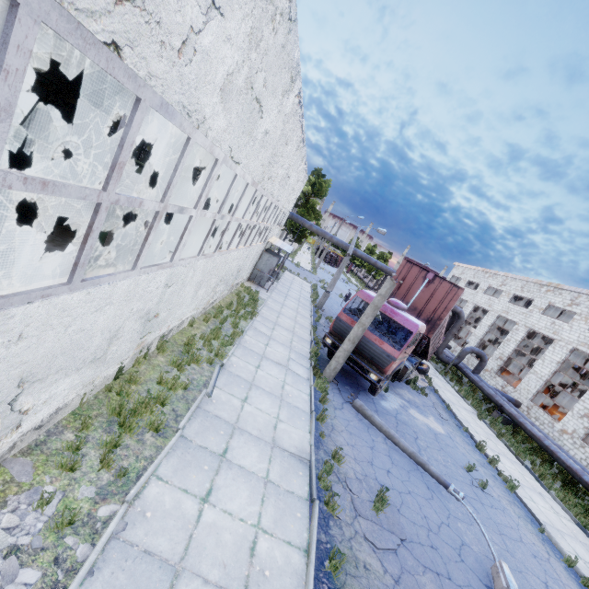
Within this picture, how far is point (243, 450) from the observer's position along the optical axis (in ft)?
20.9

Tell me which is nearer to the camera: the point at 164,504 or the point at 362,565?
the point at 164,504

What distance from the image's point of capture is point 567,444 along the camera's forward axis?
1922 centimetres

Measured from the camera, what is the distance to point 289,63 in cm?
633

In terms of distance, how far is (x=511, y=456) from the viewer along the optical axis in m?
14.9

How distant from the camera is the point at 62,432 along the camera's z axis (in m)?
4.80

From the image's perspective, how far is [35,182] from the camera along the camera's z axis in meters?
2.45

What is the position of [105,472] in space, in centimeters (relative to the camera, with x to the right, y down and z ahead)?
(-294, 277, 458)

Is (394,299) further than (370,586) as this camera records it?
Yes

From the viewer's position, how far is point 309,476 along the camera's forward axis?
6.67 m

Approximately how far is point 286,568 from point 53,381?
456cm

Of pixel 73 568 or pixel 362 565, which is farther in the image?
pixel 362 565

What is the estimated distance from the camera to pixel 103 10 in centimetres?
221

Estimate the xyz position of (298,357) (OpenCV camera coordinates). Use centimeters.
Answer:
(17, 265, 1237)

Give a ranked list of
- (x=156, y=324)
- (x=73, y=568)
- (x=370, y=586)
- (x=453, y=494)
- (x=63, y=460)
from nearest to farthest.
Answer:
(x=73, y=568), (x=63, y=460), (x=370, y=586), (x=156, y=324), (x=453, y=494)

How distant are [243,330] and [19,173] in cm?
922

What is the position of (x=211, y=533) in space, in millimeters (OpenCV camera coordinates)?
(-1294, 3709, 4574)

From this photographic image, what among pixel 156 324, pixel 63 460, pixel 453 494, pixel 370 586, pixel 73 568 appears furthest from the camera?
pixel 453 494

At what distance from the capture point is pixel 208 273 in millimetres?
9117

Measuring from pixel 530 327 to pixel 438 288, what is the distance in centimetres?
1945

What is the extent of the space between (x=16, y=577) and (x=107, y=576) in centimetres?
91

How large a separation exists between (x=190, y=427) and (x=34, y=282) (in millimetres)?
4079

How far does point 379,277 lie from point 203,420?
58.8 meters
